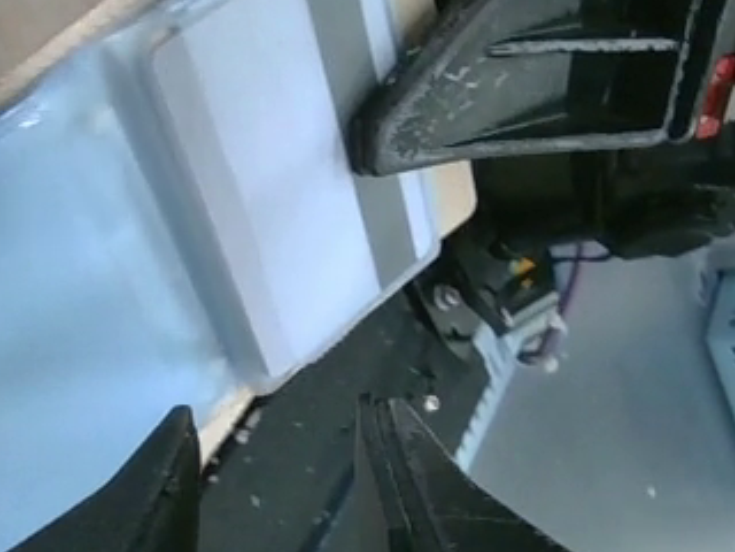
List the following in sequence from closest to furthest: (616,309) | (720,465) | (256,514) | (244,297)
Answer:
(244,297)
(256,514)
(616,309)
(720,465)

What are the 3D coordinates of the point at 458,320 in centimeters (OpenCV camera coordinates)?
(4.4, 2.3, 50.4)

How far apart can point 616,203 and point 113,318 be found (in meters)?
0.331

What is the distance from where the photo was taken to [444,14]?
212 millimetres

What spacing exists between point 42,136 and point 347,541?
0.964 ft

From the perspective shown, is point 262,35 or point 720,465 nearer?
point 262,35

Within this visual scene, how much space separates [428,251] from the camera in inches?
9.67

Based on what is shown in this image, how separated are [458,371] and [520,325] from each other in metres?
0.062

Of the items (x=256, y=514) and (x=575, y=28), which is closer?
(x=575, y=28)

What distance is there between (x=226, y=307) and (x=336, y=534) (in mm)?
232

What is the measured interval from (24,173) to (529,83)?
0.119 metres

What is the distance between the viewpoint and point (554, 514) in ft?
1.906

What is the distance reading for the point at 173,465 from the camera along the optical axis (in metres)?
0.116

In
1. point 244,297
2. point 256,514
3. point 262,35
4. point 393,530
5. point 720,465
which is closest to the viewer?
point 393,530

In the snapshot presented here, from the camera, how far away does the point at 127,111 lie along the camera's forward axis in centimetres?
17.1

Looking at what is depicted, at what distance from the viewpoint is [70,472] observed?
190 mm

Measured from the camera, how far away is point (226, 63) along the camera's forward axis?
0.588 feet

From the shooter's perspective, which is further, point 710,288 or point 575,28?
point 710,288

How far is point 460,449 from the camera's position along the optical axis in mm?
502

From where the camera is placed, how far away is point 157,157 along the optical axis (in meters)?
0.180

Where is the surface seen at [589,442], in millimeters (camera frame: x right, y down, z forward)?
(137, 105, 632)

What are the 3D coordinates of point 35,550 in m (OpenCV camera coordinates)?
(-0.031, 0.025, 0.089)

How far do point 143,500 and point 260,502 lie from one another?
0.288 m
